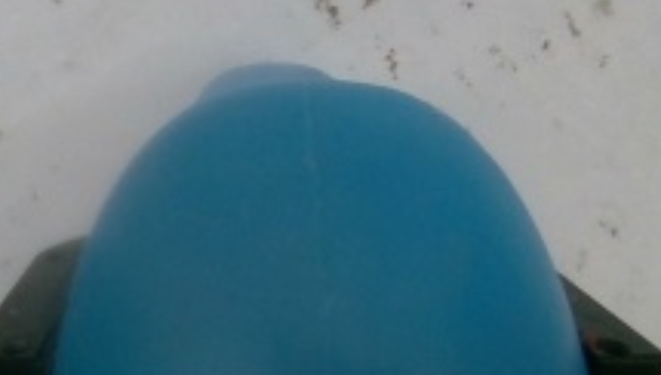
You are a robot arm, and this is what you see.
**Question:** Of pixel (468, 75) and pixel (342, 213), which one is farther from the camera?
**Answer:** pixel (468, 75)

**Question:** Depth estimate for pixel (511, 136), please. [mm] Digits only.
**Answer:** 219

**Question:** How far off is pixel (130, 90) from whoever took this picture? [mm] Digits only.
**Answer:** 198

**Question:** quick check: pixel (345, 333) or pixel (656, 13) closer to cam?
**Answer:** pixel (345, 333)

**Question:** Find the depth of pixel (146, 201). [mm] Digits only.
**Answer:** 78

